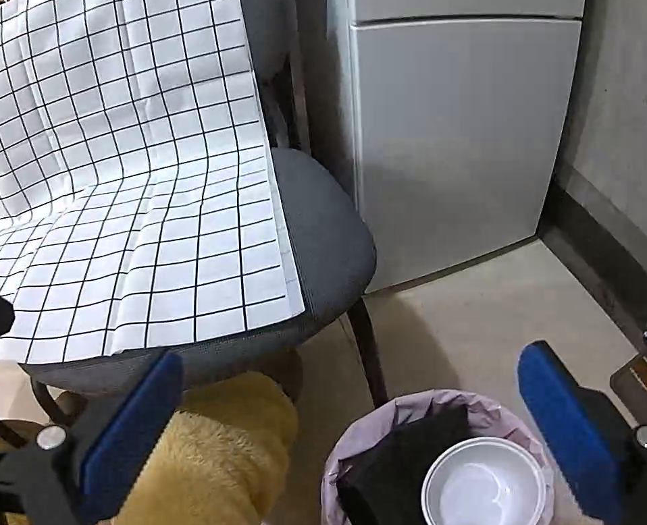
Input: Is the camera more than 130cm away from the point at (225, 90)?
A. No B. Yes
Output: A.
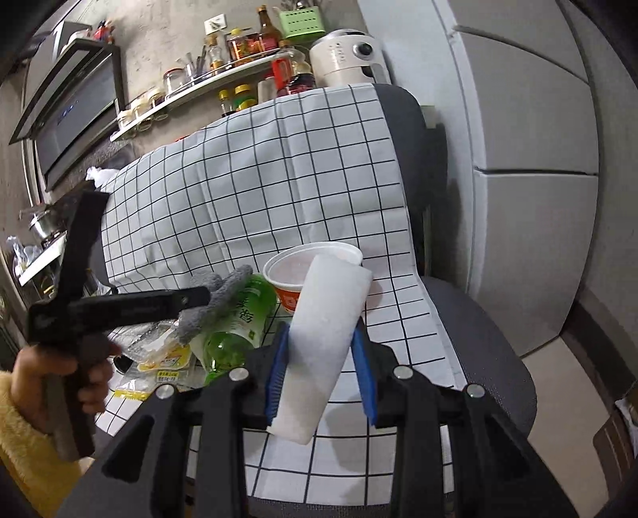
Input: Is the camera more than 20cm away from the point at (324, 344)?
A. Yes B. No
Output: B.
